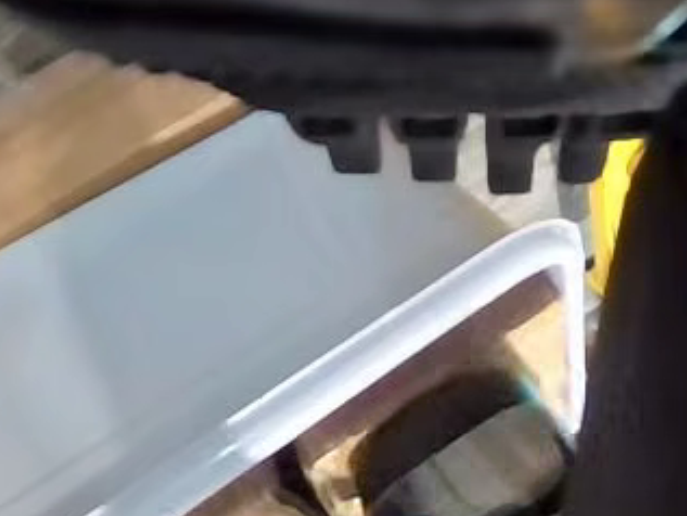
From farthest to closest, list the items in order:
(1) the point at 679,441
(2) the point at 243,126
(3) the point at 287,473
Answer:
(2) the point at 243,126, (3) the point at 287,473, (1) the point at 679,441

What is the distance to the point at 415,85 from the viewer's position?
0.213 feet

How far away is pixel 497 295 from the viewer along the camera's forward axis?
0.39 meters

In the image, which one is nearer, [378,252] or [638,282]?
[638,282]

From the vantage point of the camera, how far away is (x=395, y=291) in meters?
0.40

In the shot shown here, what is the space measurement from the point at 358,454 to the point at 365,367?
0.270 ft

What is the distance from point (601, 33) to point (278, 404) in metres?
0.35

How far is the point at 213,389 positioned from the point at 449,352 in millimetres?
144

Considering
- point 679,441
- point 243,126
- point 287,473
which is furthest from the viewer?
point 243,126

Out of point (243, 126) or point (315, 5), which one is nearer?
point (315, 5)

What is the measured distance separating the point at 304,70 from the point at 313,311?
352mm

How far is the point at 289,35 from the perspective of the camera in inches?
2.24

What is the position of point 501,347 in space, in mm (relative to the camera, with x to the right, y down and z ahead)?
(106, 61, 430)

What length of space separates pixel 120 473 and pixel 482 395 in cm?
21.5

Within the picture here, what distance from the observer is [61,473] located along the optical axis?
41.7 cm

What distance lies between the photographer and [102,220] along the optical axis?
1.759 feet

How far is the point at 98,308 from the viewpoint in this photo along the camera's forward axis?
1.583 feet

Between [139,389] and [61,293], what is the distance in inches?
4.68

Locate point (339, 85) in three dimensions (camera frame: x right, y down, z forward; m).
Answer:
(0.000, -0.018, 0.067)

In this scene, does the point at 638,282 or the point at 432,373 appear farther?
the point at 432,373

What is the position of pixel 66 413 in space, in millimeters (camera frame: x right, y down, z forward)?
(-166, 94, 442)

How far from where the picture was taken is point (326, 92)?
7.0 cm

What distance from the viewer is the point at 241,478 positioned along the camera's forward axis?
411 millimetres
